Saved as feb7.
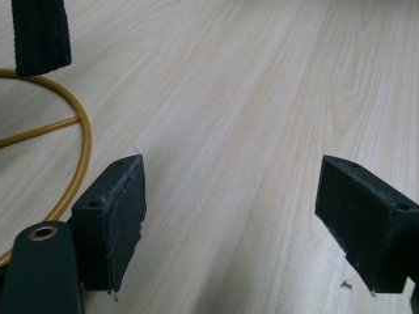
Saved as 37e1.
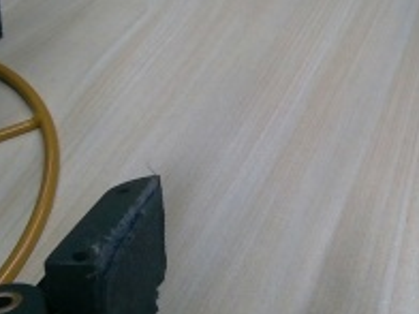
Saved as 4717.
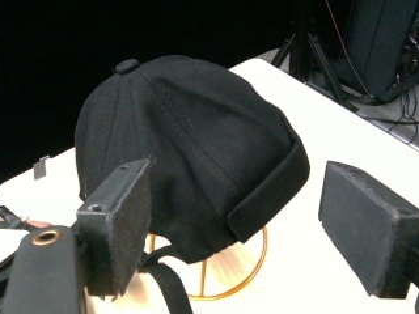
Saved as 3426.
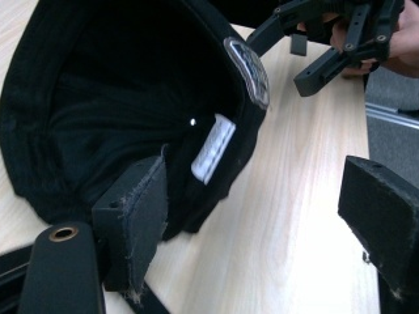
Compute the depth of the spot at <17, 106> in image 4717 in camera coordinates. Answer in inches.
41.1

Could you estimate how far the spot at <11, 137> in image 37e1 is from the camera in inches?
7.5

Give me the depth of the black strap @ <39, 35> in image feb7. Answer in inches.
3.0

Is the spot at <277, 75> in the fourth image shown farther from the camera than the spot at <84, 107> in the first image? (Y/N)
Y.

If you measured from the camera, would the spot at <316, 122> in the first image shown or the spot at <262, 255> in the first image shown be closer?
spot at <262, 255> in the first image shown

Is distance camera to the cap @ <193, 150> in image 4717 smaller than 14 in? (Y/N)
Y.

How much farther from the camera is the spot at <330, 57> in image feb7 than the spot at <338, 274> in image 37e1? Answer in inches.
3.8

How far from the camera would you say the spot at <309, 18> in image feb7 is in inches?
11.0

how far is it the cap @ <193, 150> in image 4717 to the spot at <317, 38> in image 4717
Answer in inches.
56.7

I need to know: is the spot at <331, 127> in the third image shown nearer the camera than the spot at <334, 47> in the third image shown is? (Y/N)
Y.

